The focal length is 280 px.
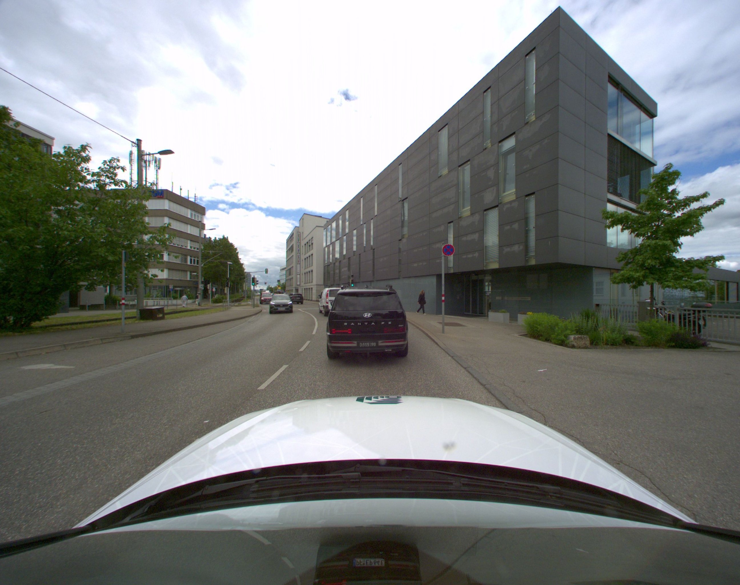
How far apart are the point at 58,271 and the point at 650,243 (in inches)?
758

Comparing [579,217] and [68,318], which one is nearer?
[579,217]

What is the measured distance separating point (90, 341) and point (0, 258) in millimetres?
3375

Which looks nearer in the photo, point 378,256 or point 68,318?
point 68,318

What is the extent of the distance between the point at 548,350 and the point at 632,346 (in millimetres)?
3203

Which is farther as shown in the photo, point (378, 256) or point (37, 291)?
point (378, 256)

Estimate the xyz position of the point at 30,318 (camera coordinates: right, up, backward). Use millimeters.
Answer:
(-12064, -955, -9690)

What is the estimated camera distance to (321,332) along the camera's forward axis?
1079 centimetres

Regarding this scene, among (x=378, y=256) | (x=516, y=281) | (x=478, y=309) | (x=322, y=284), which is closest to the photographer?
(x=516, y=281)

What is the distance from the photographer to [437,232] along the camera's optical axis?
1878 centimetres

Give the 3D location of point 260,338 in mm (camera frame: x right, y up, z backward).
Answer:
(-4101, -1678, -9904)

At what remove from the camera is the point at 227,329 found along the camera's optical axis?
42.5 ft

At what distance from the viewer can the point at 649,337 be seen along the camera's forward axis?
7925 millimetres

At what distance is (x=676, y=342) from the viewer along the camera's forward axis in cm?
794

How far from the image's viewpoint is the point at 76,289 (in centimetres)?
1079

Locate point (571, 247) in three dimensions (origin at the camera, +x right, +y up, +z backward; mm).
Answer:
(8313, 1814, -11755)

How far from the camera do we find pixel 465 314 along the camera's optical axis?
61.7 feet

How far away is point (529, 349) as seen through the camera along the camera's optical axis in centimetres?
716

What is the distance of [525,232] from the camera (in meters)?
12.7

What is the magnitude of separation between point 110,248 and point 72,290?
2022mm

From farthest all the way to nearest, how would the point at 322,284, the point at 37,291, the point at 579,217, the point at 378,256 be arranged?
the point at 322,284
the point at 378,256
the point at 579,217
the point at 37,291

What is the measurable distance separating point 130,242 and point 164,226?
1.39 meters

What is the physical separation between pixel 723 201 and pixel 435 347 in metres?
9.01
